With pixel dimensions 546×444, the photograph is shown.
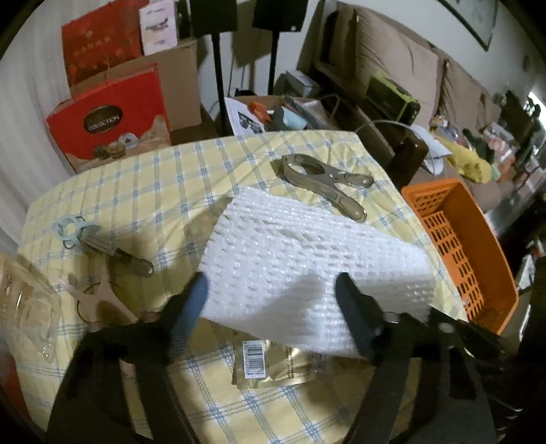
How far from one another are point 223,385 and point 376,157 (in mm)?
532

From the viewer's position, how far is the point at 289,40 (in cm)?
68.5

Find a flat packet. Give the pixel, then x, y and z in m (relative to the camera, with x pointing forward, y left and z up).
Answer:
(270, 362), at (0.129, 0.001, -0.105)

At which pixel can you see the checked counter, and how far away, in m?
(143, 184), 0.211 m

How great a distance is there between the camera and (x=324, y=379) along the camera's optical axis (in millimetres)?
123

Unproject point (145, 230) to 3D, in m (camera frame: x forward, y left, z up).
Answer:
(0.180, 0.123, -0.011)

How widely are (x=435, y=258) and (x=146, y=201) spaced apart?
33.6 cm

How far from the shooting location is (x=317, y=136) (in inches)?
11.15

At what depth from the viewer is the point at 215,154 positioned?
9.65 inches

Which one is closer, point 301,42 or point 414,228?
point 414,228

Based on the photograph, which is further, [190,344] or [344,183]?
[344,183]

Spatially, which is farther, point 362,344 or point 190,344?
point 190,344

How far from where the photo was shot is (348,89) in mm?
521

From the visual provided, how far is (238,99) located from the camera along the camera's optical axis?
1.870 feet

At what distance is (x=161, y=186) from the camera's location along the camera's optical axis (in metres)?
0.211

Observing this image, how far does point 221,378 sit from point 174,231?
136 millimetres

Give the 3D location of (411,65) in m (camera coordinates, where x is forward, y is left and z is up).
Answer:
(0.561, -0.602, 0.663)

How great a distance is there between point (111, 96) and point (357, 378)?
619 mm

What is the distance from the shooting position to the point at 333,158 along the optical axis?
0.259 m
